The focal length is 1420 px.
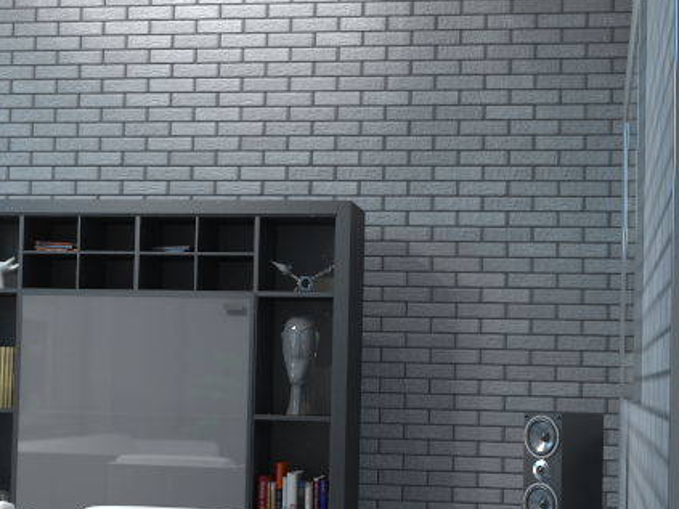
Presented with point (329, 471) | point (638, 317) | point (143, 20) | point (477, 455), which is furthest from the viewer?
point (143, 20)

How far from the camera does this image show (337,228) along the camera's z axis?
20.3 feet

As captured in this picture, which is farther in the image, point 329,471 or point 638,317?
point 329,471

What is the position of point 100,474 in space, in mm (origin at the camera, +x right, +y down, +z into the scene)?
(-1060, 976, 6294)

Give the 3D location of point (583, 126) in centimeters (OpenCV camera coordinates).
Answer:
(114, -60, 665)

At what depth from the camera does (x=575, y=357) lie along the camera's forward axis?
21.5ft

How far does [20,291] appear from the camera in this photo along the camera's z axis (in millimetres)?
6438

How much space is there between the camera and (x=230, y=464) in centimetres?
620

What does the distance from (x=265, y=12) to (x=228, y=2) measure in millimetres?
193

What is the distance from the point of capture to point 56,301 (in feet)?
21.0

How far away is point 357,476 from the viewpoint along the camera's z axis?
642 cm

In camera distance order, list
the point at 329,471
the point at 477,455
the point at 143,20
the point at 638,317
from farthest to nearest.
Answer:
the point at 143,20, the point at 477,455, the point at 329,471, the point at 638,317

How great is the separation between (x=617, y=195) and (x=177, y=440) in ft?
7.57

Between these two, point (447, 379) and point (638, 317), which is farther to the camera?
point (447, 379)

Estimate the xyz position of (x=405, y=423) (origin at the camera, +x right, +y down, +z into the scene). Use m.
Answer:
(0.31, 0.79, 6.67)

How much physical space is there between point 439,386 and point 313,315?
68 centimetres

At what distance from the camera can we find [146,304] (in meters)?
6.33

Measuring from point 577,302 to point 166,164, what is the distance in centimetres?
210

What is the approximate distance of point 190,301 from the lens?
20.7 ft

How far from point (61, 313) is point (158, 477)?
0.85 m

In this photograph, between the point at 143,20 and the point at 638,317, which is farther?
the point at 143,20

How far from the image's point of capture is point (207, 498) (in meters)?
6.20

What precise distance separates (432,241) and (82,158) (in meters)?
1.79
